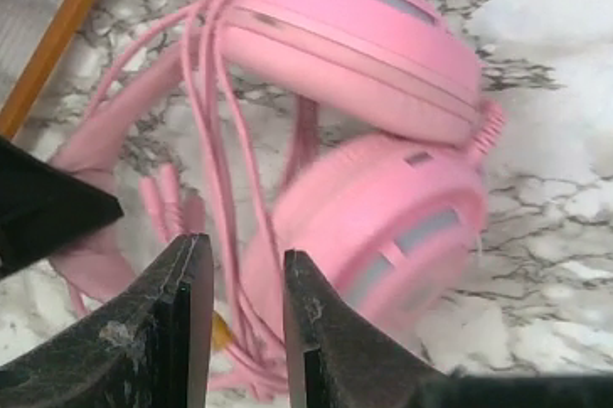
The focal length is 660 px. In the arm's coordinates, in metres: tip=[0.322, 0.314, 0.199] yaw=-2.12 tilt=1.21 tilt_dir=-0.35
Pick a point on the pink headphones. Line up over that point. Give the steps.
Pink headphones: at (388, 209)
Going straight down, the gripper lands at: (403, 310)
Error right in the picture: about 0.009 m (measured parallel to the ground, though from here the point appears left of the landing spot)
Error up in the picture: about 0.030 m
Picture right, in the arm's axes = (cos(yaw), sin(yaw)) = (cos(-2.12), sin(-2.12)) = (-0.522, -0.853)
Picture up, in the arm's axes = (-sin(yaw), cos(yaw)) = (0.853, -0.522)
Move = error right * picture right + error up * picture up = 0.009 * (-0.522, -0.853) + 0.030 * (0.853, -0.522) = (0.021, -0.023) m
New position = tip + move = (0.322, 0.314) + (0.021, -0.023) = (0.343, 0.291) m
Distance to move = sqrt(0.021^2 + (-0.023)^2) = 0.031 m
Lined up to begin with (within 0.02 m)? 0.031 >= 0.02, so no
